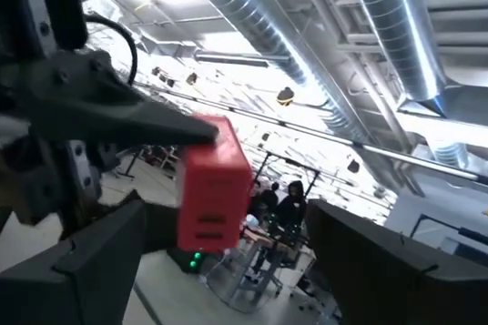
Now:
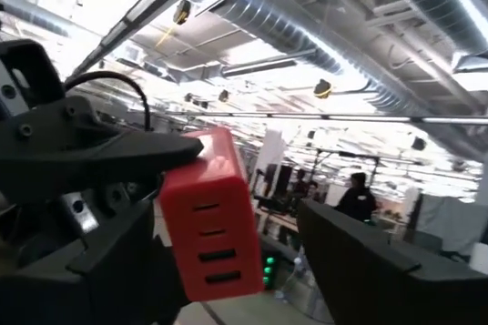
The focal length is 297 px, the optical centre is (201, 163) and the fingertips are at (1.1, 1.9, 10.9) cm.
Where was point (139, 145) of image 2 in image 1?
[164, 117]
